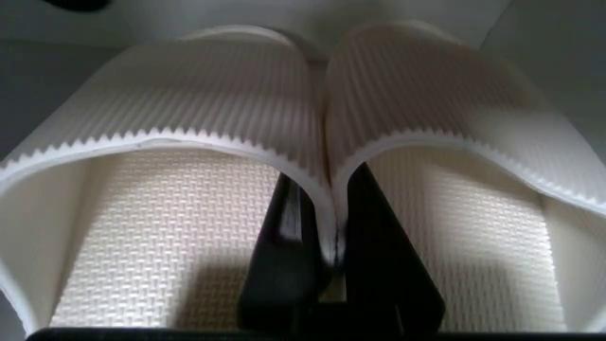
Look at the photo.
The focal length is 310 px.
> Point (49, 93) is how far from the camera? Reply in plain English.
I'd estimate 184 millimetres.
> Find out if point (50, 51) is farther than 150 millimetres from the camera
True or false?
True
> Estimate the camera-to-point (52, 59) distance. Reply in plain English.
Depth: 194 millimetres.
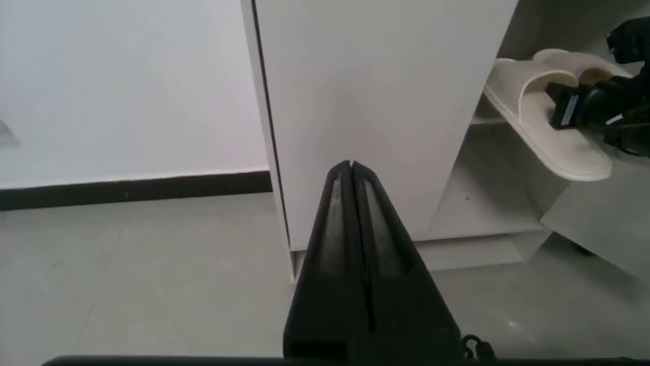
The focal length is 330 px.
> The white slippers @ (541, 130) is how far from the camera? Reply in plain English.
I'd estimate 422 millimetres.
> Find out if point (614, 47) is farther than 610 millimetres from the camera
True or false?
False
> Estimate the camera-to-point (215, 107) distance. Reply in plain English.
Depth: 709 millimetres.
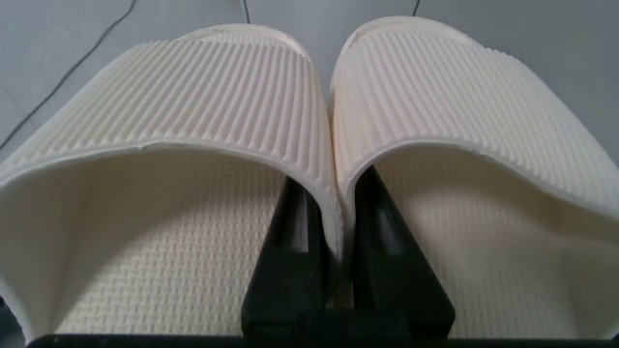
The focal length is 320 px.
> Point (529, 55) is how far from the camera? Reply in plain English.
I'd estimate 463 millimetres.
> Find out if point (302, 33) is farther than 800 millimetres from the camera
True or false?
False
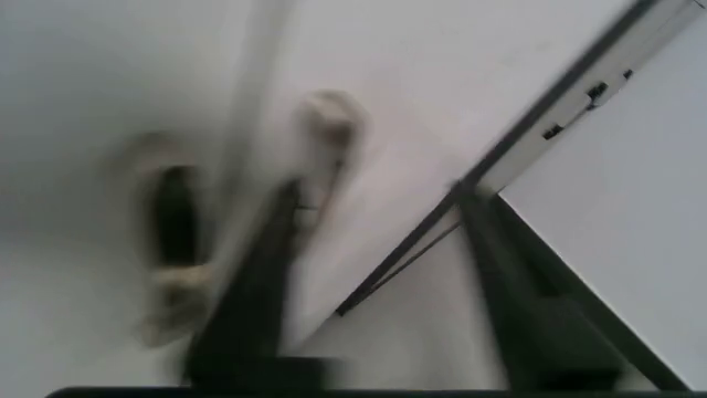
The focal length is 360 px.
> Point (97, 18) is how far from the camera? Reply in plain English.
I'd estimate 82 millimetres.
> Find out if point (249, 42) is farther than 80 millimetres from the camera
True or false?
True
